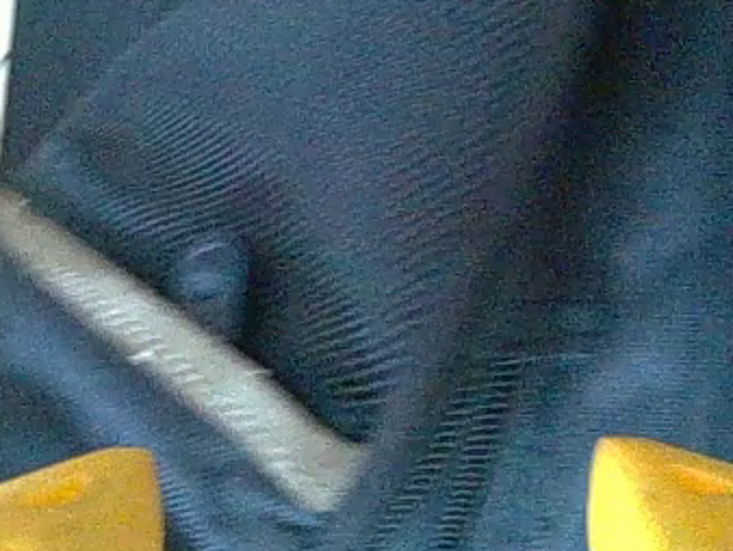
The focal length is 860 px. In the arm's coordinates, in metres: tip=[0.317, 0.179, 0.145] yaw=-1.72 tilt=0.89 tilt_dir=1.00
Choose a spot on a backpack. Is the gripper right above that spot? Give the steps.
Backpack: at (658, 50)
Where the gripper would land: (642, 361)
Error right in the image ≈ 0.000 m
Error up in the image ≈ 0.047 m
Image right, in the arm's axes = (cos(yaw), sin(yaw)) = (cos(-1.72), sin(-1.72)) = (-0.149, -0.989)
Image up, in the arm's axes = (-sin(yaw), cos(yaw)) = (0.989, -0.149)
Move = error right × image right + error up × image up = 0.000 × (-0.149, -0.989) + 0.047 × (0.989, -0.149) = (0.046, -0.007) m
New position = tip + move = (0.317, 0.179) + (0.046, -0.007) = (0.363, 0.172) m
Distance to move = √(0.046² + (-0.007)²) = 0.047 m
Lined up (within 0.02 m)? 0.047 ≥ 0.02, so no
